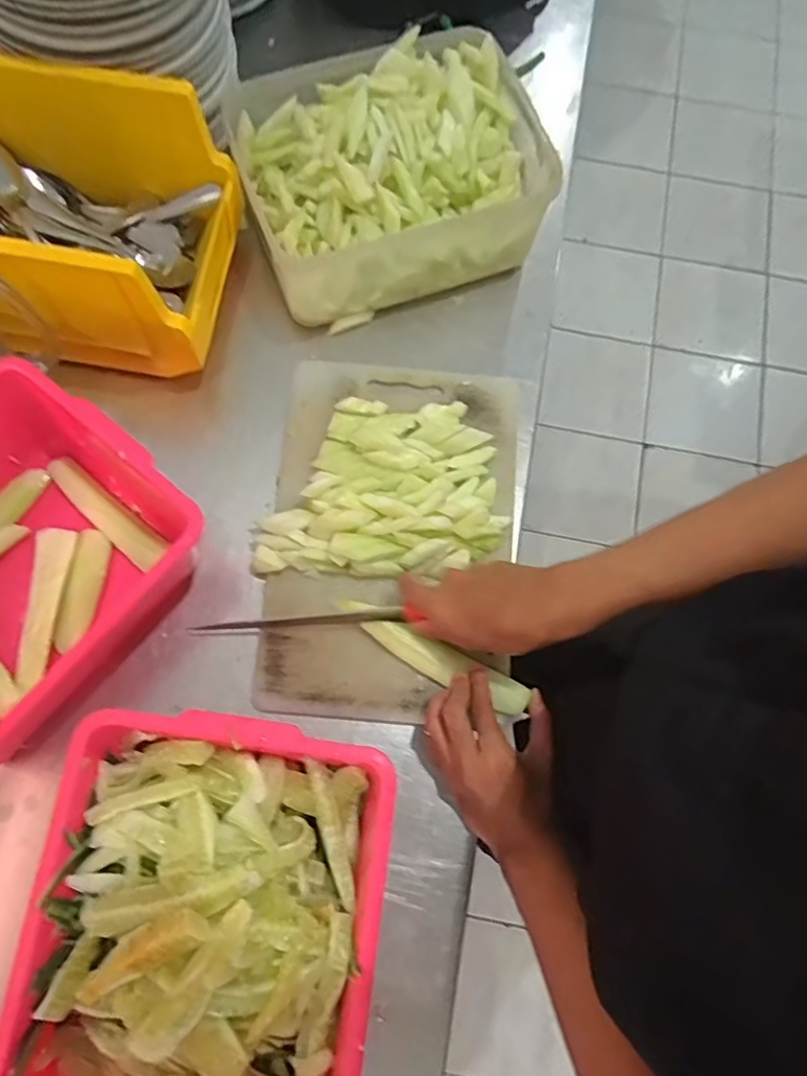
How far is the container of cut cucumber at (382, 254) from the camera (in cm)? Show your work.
Edges: (253, 217), (540, 119)
Actual size ~ 30.8 cm
Size in the image = sqrt((540 - 253)**2 + (217 - 119)**2) = 303 px
Focal length ~ 600 px
Distance = focal length * actual size / size in the image = 600 * 30.8 / 303 = 61.0 cm
